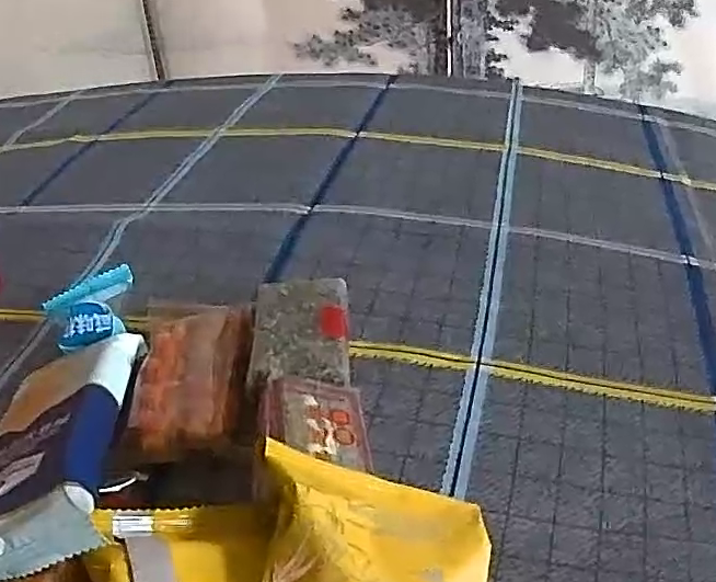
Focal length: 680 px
1. Which lies at the greater depth: the spot at column 473, row 152 or the spot at column 478, row 374?
spot at column 473, row 152
2. Is it more than 80 centimetres from the camera to the spot at column 370, row 240?
No
3. At what distance from the camera does the spot at column 89, row 138 appear? I need it in centimeters. No need to be exact.
51
4. Depth to the spot at column 257, row 20, please. I need it in centimeters. No need to be exact.
102
5. For the log: distance between the spot at column 145, row 124 and the spot at column 257, row 20? I need it in centimeters. No need to be exact.
59
6. The spot at column 145, row 124 vs the spot at column 712, row 249: how much deeper into the scene is the first? I need it in centimeters. No need to be exact.
17
